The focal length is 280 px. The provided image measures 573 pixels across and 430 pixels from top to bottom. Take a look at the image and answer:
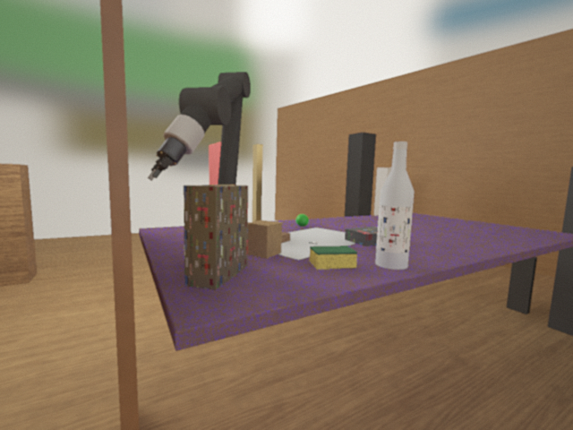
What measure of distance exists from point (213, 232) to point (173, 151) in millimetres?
249

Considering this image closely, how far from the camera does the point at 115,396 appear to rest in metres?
1.21

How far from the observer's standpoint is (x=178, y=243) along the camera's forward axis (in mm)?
879

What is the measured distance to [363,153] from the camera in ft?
7.84

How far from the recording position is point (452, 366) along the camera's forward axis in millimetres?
1476

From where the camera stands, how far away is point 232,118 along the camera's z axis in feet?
3.42

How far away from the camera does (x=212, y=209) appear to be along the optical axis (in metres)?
0.50

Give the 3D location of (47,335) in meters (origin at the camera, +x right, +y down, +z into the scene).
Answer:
(-1.395, 0.702, 1.653)

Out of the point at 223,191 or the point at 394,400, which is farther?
the point at 394,400

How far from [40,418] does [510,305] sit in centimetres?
288.4

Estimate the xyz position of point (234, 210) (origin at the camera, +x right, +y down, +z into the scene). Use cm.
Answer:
(-10.7, -0.8, 57.8)

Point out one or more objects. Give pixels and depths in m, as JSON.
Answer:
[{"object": "bottle", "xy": [395, 214], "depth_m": 0.664}, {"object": "box", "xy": [214, 234], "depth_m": 0.509}, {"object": "sponge", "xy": [333, 257], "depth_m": 0.662}]

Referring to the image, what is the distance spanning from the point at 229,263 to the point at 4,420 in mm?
1284

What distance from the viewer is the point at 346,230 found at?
3.238 ft

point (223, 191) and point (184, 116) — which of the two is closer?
point (223, 191)

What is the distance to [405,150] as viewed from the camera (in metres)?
0.67

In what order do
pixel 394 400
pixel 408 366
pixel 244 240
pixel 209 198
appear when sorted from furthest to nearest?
pixel 408 366 > pixel 394 400 > pixel 244 240 > pixel 209 198

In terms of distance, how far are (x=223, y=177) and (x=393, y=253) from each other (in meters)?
0.64
